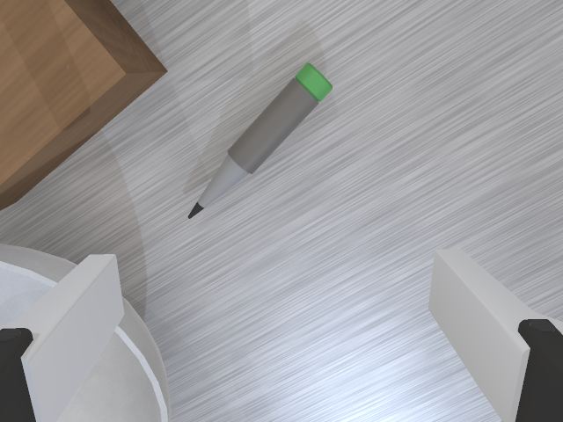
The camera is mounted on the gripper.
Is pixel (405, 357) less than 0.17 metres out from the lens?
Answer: No
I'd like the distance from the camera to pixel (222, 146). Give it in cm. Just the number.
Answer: 21.8
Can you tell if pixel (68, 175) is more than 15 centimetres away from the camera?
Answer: Yes
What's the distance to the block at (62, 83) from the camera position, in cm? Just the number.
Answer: 15.0
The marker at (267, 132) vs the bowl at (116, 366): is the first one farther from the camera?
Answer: No
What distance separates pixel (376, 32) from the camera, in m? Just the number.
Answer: 0.201
